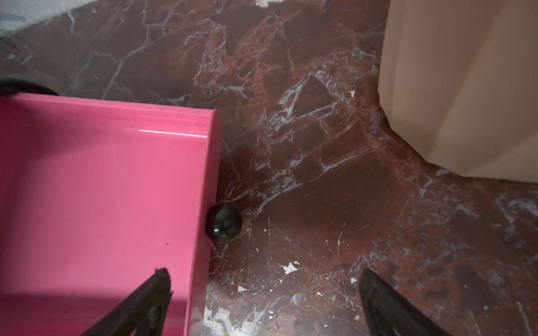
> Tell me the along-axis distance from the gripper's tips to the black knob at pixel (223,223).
0.048 m or so.
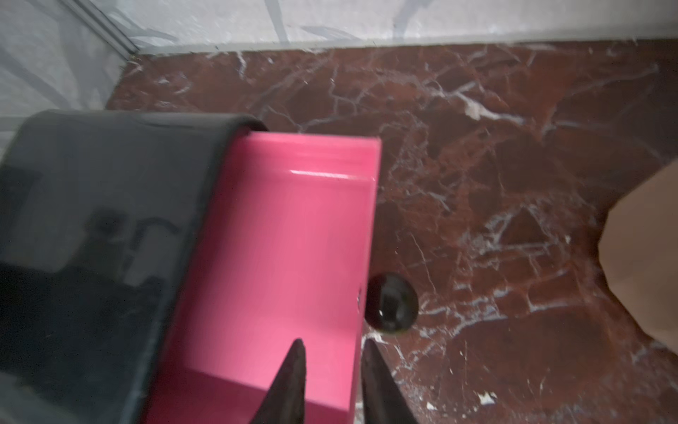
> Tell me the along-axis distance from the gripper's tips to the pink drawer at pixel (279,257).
0.071 m or so.
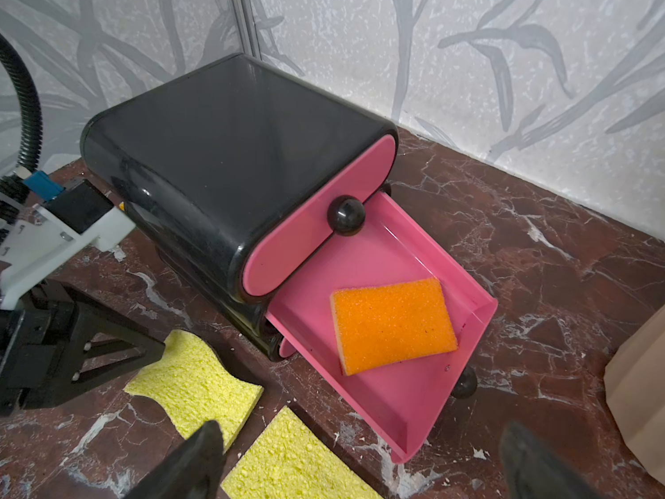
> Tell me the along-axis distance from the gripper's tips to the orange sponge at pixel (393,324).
0.169 m or so.
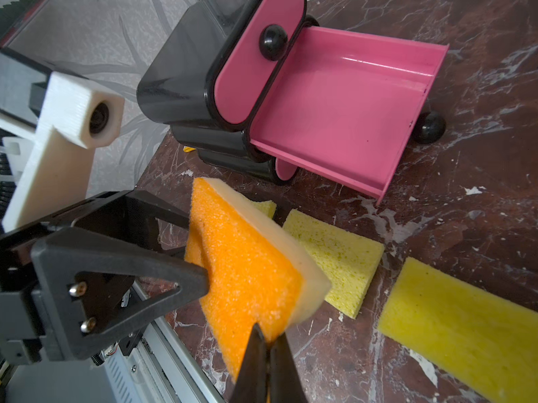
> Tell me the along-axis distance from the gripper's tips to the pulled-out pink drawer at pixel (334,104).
0.251 m or so.
